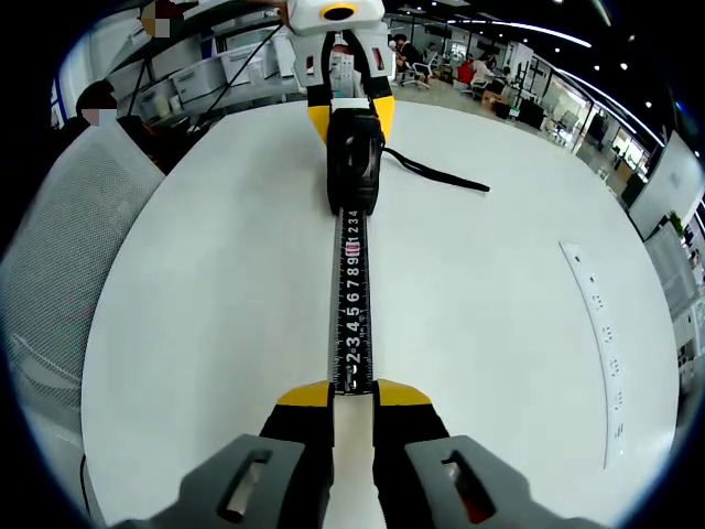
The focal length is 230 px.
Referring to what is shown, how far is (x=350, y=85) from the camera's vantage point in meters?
0.728

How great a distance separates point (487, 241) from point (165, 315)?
0.999 ft

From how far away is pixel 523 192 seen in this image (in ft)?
0.856

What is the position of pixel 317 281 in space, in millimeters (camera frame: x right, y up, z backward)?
(-29, -7, -172)

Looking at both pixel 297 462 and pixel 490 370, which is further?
pixel 490 370

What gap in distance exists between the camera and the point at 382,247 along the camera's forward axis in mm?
192

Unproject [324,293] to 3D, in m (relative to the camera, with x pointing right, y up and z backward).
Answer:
(-0.023, -0.015, -0.167)

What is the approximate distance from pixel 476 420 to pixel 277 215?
0.238m

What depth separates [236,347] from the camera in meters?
0.141

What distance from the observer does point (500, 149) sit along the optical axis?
337 millimetres

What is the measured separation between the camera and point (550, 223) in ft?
0.753

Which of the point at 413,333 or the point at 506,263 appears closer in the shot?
the point at 413,333

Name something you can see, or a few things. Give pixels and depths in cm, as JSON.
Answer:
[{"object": "blade", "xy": [353, 299], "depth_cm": 15.2}]

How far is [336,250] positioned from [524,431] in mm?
207

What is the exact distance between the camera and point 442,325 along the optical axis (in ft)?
0.511

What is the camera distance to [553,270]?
0.187 meters

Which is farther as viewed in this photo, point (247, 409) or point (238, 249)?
point (238, 249)

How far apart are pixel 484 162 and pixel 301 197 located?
27.9 cm
